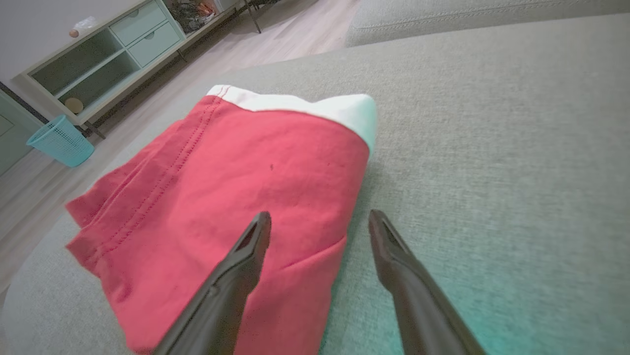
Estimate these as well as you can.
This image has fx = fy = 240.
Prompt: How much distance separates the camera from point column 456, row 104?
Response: 16.2 cm

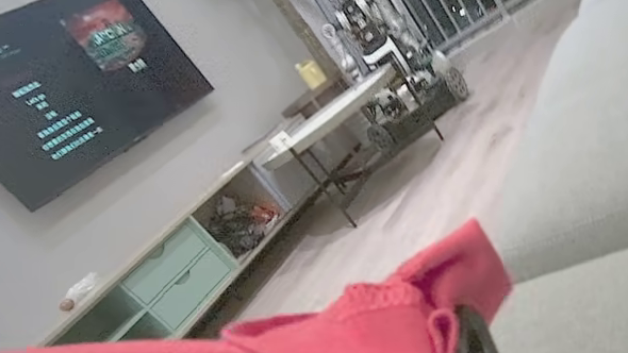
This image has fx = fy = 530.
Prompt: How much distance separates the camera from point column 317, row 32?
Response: 404.2 cm

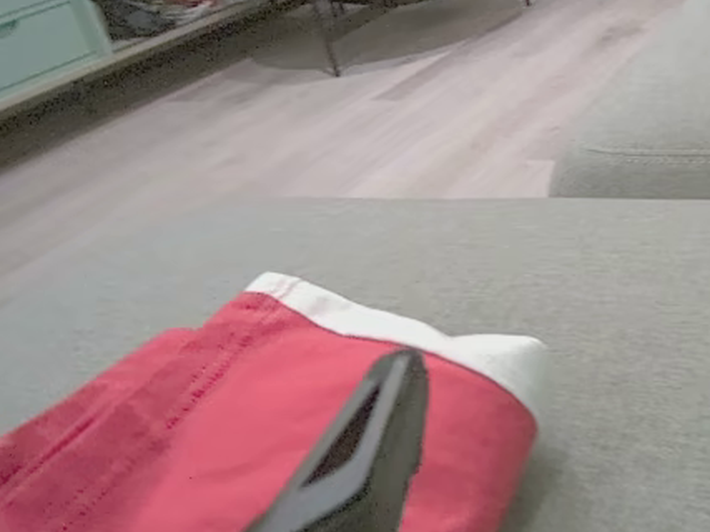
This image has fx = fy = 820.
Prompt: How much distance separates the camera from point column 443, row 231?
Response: 48.4 cm

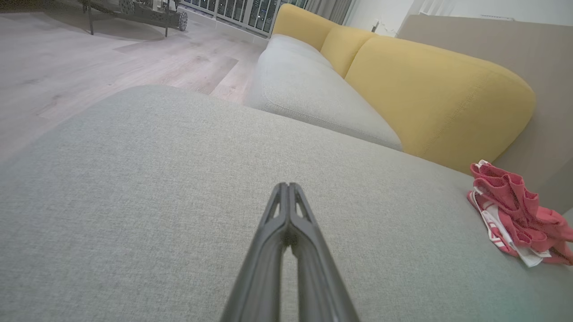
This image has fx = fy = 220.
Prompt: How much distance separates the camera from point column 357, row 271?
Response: 22.7 cm

